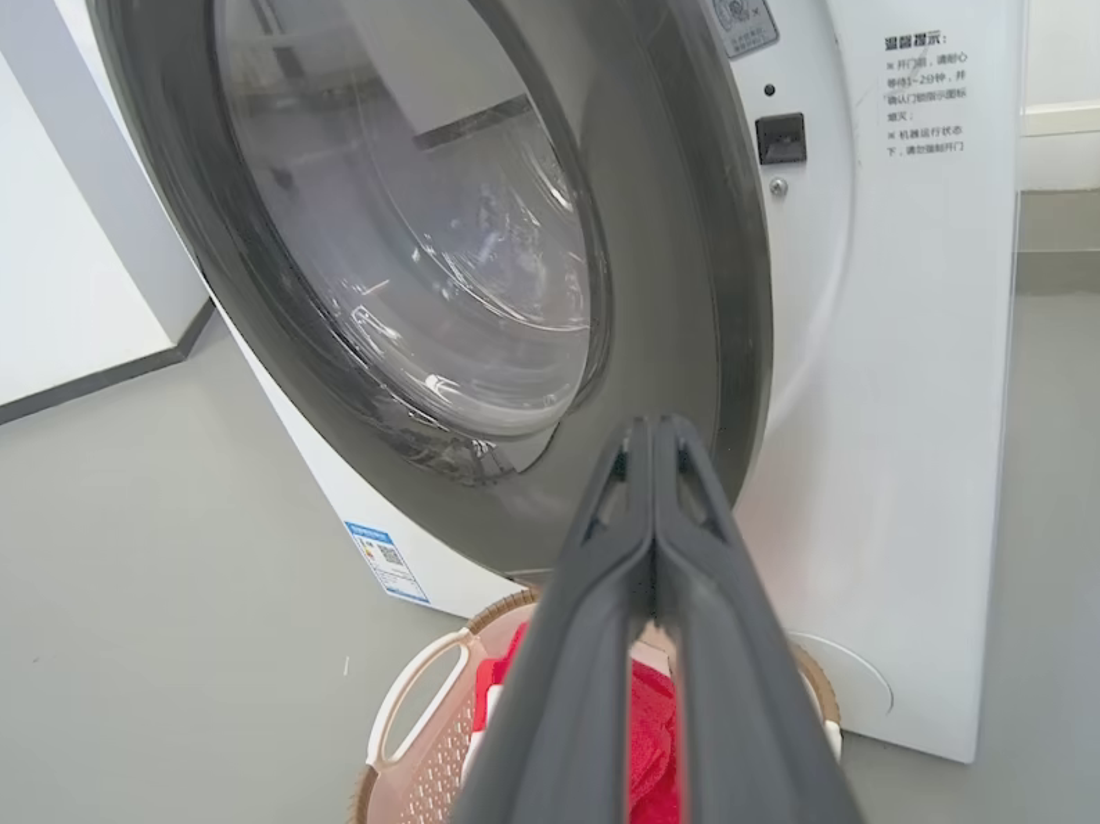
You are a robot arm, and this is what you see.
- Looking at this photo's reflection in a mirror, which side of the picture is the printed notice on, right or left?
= left
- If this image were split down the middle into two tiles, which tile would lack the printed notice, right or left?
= left
